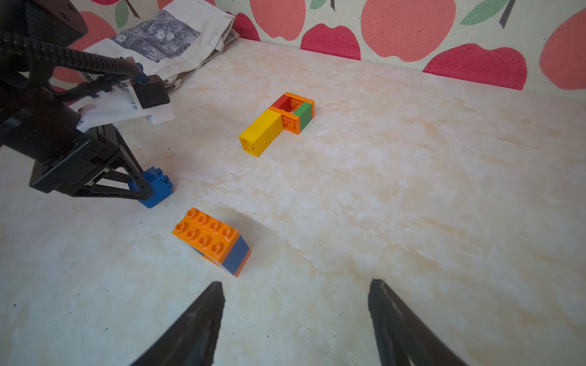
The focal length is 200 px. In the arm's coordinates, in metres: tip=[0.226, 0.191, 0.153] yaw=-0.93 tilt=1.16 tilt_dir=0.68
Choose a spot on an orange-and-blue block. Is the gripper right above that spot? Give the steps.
Orange-and-blue block: pixel (218, 242)
Going straight down, the gripper lands at: (307, 329)
Gap right in the image ≈ -0.082 m
Gap up in the image ≈ 0.060 m
Image right, in the arm's axes = (cos(yaw), sin(yaw)) = (cos(-0.93), sin(-0.93)) = (0.598, -0.802)
Image up, in the arm's axes = (-sin(yaw), cos(yaw)) = (0.802, 0.598)
Move = gap right × image right + gap up × image up = -0.082 × (0.598, -0.802) + 0.060 × (0.802, 0.598) = (-0.001, 0.102) m
New position = tip + move = (0.226, 0.191) + (-0.001, 0.102) = (0.225, 0.293) m
Distance to move = √((-0.001)² + 0.102²) = 0.102 m
Lined up (within 0.02 m)? 0.102 ≥ 0.02, so no
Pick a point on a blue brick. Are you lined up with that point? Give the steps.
Blue brick: pixel (159, 182)
Going straight down, the gripper lands at: (307, 329)
Gap right in the image ≈ -0.196 m
Gap up in the image ≈ 0.151 m
Image right, in the arm's axes = (cos(yaw), sin(yaw)) = (cos(-0.93), sin(-0.93)) = (0.598, -0.802)
Image up, in the arm's axes = (-sin(yaw), cos(yaw)) = (0.802, 0.598)
Move = gap right × image right + gap up × image up = -0.196 × (0.598, -0.802) + 0.151 × (0.802, 0.598) = (0.004, 0.247) m
New position = tip + move = (0.226, 0.191) + (0.004, 0.247) = (0.230, 0.438) m
Distance to move = √(0.004² + 0.247²) = 0.247 m
Lined up (within 0.02 m)? 0.247 ≥ 0.02, so no
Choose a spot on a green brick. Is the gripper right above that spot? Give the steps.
Green brick: pixel (304, 111)
Going straight down, the gripper lands at: (307, 329)
Gap right in the image ≈ 0.005 m
Gap up in the image ≈ 0.293 m
Image right, in the arm's axes = (cos(yaw), sin(yaw)) = (cos(-0.93), sin(-0.93)) = (0.598, -0.802)
Image up, in the arm's axes = (-sin(yaw), cos(yaw)) = (0.802, 0.598)
Move = gap right × image right + gap up × image up = 0.005 × (0.598, -0.802) + 0.293 × (0.802, 0.598) = (0.238, 0.171) m
New position = tip + move = (0.226, 0.191) + (0.238, 0.171) = (0.464, 0.362) m
Distance to move = √(0.238² + 0.171²) = 0.293 m
Lined up (within 0.02 m)? 0.293 ≥ 0.02, so no
